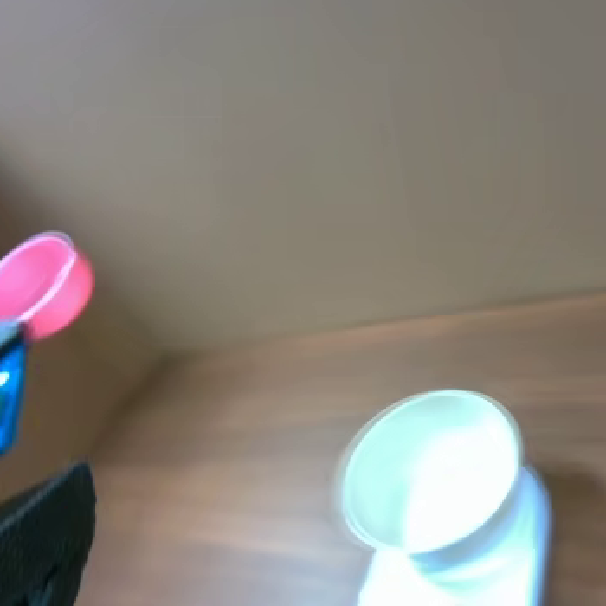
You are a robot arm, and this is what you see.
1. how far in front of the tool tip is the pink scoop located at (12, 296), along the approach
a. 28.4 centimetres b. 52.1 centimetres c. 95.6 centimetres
a
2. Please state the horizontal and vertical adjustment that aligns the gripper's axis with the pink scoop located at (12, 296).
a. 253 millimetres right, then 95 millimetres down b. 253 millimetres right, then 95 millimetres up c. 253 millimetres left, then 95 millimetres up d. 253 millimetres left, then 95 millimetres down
d
